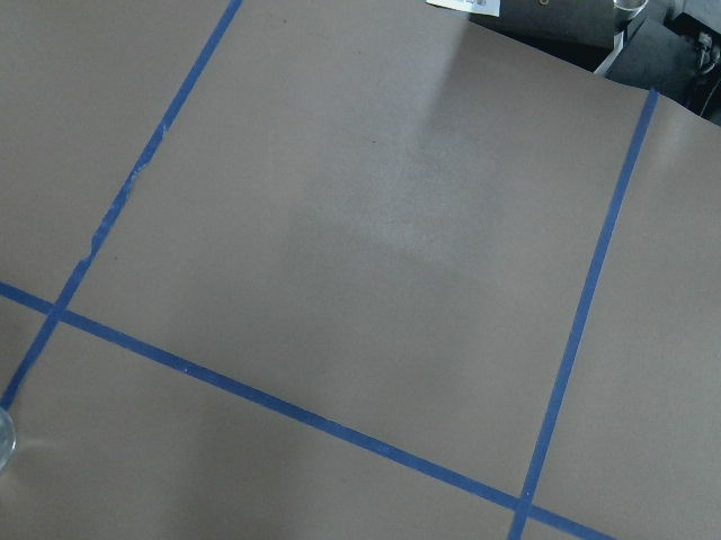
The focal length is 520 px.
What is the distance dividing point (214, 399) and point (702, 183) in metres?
0.484

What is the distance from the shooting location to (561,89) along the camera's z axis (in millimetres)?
502

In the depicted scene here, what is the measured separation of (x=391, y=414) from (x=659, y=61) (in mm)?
507

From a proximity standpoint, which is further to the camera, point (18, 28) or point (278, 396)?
point (18, 28)

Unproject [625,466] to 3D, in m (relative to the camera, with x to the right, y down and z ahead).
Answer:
(0.218, 0.164, 0.429)

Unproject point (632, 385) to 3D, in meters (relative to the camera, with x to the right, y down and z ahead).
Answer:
(0.231, 0.100, 0.445)

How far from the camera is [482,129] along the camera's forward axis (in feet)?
1.591

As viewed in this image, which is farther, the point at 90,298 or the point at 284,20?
the point at 284,20

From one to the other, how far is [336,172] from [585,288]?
24.3 cm

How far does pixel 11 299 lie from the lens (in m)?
0.412

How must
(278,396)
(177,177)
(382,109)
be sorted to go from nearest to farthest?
(278,396), (177,177), (382,109)

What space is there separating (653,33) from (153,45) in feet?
1.789

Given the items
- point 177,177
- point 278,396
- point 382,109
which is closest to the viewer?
point 278,396

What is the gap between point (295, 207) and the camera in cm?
45.1

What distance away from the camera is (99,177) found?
0.441 metres

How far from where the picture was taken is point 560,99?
49.9 centimetres

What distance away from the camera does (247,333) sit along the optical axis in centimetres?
42.4

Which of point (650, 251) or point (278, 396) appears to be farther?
point (650, 251)

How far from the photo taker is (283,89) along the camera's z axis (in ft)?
1.560

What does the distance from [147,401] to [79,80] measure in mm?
287

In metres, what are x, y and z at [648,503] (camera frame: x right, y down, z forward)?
(0.234, 0.193, 0.424)

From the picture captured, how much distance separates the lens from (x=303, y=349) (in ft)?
1.396

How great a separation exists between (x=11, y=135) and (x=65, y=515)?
31.3 centimetres
